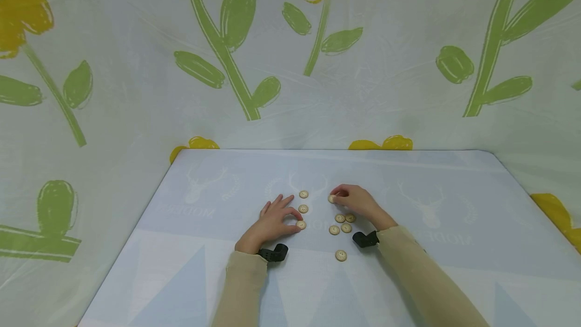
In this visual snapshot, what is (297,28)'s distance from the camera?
18.26 inches

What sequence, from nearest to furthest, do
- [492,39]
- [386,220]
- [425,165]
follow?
1. [386,220]
2. [492,39]
3. [425,165]

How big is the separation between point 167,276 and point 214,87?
1.616 feet

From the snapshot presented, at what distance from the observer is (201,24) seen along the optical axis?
465mm

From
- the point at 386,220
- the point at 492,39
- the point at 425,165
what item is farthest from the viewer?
the point at 425,165

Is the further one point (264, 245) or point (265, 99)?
point (265, 99)

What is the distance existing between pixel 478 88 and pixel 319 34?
0.437 metres

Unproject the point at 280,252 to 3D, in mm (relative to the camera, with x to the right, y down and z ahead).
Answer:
(-19, 201, 443)

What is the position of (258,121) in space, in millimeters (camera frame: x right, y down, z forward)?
(-93, -137, 636)

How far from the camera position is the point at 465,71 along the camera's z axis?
0.531m

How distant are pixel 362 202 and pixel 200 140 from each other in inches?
20.74

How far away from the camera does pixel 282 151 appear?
2.359ft

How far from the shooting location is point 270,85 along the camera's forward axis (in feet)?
1.830

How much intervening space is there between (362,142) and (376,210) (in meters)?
0.300

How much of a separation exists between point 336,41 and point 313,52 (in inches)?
2.09

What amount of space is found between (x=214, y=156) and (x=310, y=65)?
41.8 cm

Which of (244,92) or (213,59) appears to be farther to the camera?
(244,92)

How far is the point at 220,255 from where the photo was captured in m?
0.477

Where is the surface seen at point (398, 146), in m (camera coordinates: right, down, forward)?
(0.345, -0.059, 0.693)

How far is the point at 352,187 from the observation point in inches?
20.33

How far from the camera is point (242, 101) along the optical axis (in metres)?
0.590

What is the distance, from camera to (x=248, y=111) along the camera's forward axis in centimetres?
61.1

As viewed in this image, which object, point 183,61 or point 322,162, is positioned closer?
point 183,61
